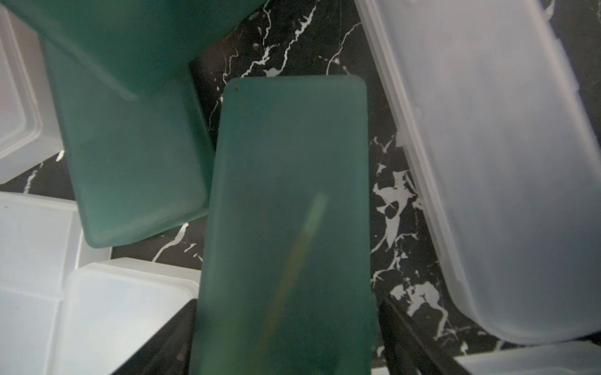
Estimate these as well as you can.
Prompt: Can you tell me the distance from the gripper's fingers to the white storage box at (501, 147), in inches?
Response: 5in

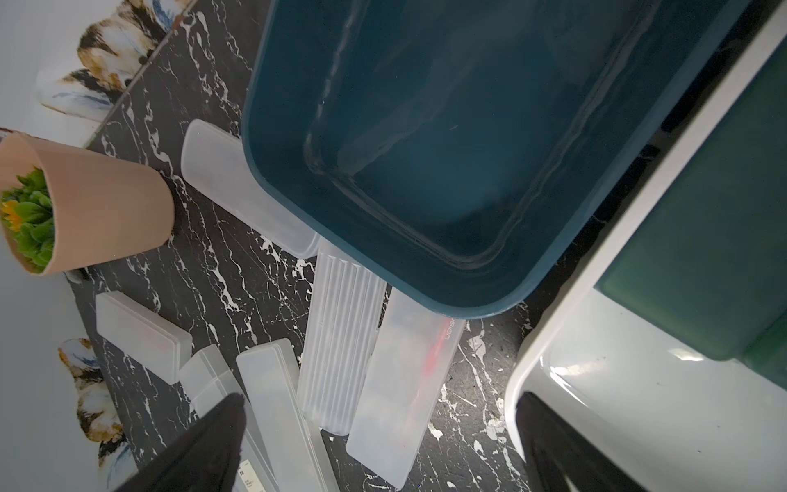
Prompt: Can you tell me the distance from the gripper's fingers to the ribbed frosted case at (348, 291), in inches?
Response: 8in

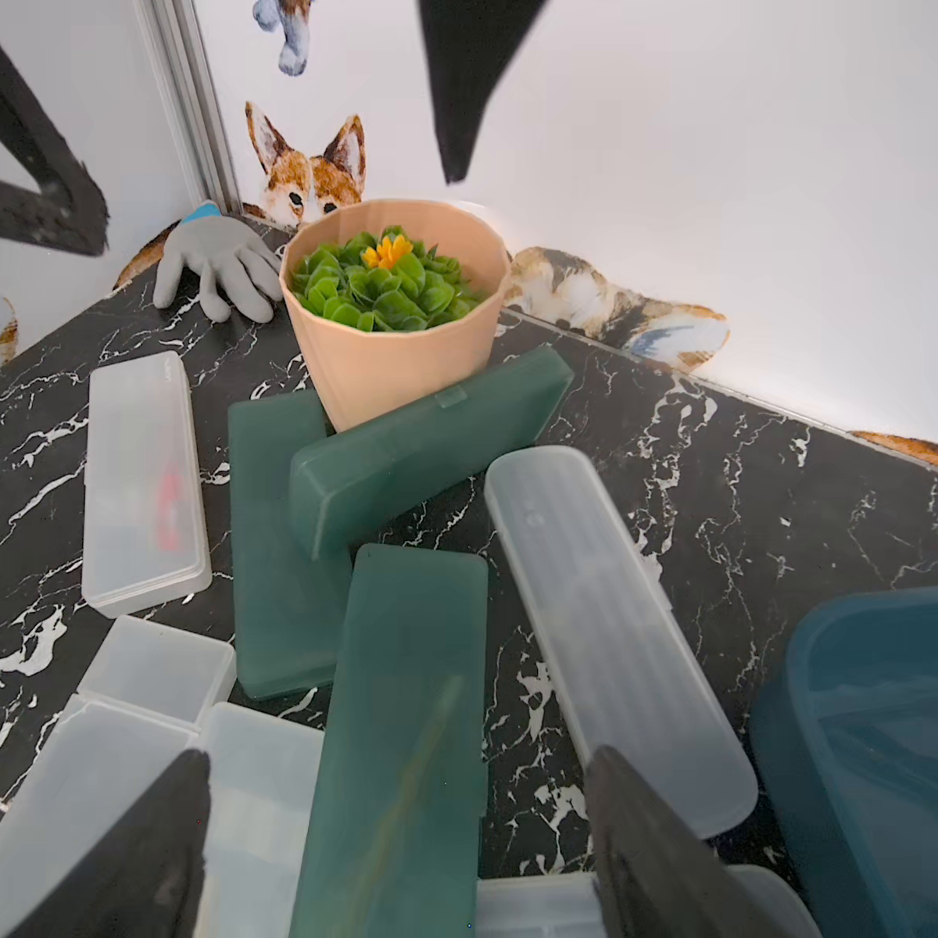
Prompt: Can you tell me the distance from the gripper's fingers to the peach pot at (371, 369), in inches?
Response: 9in

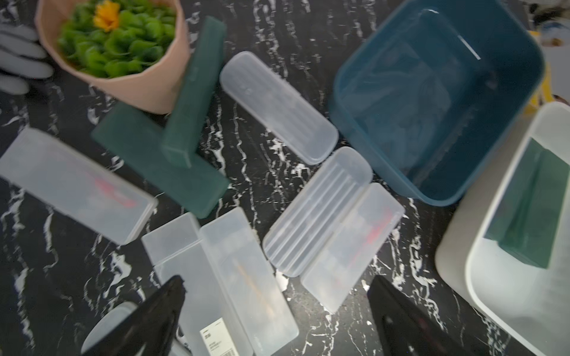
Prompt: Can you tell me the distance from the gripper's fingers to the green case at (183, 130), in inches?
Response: 8in

